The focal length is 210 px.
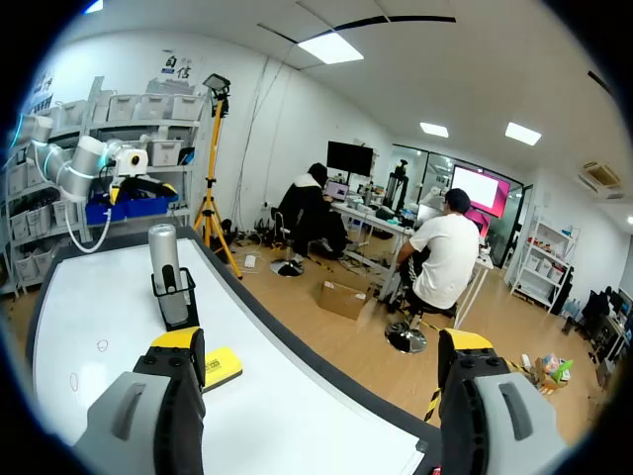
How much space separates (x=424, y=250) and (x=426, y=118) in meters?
3.53

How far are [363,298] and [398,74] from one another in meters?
3.00

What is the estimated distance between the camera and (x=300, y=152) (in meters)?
3.18

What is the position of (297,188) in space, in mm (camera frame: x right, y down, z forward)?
(-226, -497, 1889)

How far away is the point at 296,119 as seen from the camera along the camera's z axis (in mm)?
2869

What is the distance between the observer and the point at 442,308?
1.16m

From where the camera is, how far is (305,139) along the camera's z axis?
314.8 centimetres

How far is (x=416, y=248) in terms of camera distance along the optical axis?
4.213ft

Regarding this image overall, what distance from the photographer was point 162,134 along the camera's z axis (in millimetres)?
1263

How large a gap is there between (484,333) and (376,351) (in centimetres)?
139.9

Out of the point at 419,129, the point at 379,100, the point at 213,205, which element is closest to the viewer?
the point at 213,205

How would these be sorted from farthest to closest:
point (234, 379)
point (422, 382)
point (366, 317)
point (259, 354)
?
1. point (366, 317)
2. point (422, 382)
3. point (259, 354)
4. point (234, 379)

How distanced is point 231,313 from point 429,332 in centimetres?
176.6

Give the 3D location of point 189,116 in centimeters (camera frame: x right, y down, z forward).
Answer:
(-115.4, -109.8, 130.5)

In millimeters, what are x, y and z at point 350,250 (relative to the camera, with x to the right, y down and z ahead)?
(355, 108, 2535)

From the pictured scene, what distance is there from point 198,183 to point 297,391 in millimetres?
2480

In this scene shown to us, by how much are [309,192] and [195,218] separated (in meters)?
1.41

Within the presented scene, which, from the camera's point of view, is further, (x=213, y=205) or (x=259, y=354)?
(x=213, y=205)

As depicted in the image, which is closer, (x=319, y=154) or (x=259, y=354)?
(x=259, y=354)

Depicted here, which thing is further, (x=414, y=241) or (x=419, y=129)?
(x=419, y=129)

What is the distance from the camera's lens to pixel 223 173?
2.35 m

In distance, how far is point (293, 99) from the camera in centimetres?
267.2

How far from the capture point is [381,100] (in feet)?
10.49
